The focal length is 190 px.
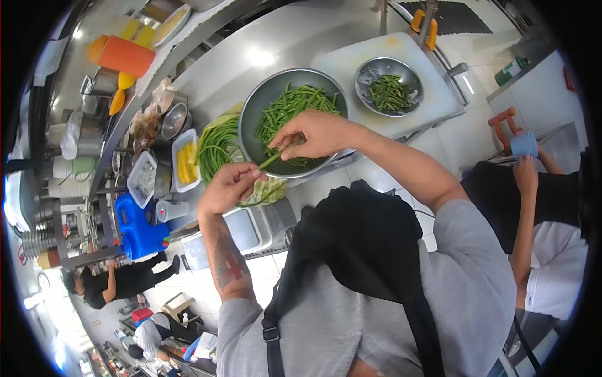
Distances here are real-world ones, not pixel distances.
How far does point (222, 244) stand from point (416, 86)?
627mm

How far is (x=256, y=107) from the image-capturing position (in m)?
0.54

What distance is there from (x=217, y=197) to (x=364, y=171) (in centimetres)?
126.0

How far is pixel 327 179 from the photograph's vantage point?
1.32 metres

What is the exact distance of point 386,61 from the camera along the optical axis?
0.40 meters

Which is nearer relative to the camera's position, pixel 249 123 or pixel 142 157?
pixel 249 123

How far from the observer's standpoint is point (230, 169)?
32.6cm

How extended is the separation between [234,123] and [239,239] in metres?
0.56

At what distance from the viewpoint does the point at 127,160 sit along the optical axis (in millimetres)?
781

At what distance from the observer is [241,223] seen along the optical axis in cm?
91.6

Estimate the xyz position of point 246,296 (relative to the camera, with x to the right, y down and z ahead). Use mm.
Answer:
(-129, 240, 400)

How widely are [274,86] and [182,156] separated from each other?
443 millimetres

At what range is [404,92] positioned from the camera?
426mm

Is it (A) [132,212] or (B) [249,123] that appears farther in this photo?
(A) [132,212]

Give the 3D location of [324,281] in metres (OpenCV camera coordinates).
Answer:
(0.035, 0.124, 0.257)

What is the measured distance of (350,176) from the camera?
1.35 metres

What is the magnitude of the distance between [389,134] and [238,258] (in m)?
0.54

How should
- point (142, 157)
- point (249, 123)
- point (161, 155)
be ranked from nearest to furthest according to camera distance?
point (249, 123), point (142, 157), point (161, 155)

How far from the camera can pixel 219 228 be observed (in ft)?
1.17

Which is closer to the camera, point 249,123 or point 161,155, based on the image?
point 249,123

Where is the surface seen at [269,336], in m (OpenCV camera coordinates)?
(-0.040, 0.181, 0.195)

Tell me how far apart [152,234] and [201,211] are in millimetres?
645

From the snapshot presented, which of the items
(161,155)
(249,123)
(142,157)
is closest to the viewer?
(249,123)
